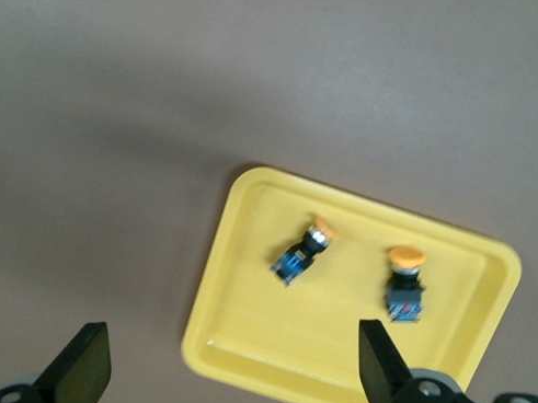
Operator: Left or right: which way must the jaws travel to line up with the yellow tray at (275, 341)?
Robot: Right
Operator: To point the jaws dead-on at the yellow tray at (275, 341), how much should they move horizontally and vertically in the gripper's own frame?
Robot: Right: 3.0 centimetres, down: 18.4 centimetres
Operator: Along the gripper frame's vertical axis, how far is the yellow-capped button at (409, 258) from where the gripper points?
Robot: Down: 6.7 centimetres
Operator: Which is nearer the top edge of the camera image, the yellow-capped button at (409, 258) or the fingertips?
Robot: The yellow-capped button at (409, 258)
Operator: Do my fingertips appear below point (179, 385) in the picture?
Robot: No
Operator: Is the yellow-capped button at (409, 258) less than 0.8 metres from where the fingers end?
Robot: Yes
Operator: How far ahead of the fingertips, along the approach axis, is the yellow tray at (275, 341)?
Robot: 33.3 centimetres
